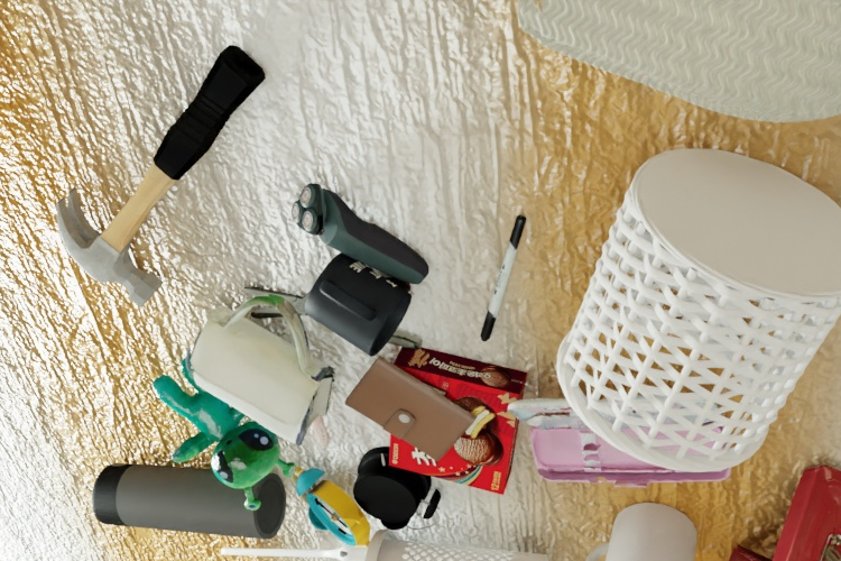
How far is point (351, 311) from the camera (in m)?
0.941
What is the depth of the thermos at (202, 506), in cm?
131.2
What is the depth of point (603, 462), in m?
0.993
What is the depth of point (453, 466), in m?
1.087
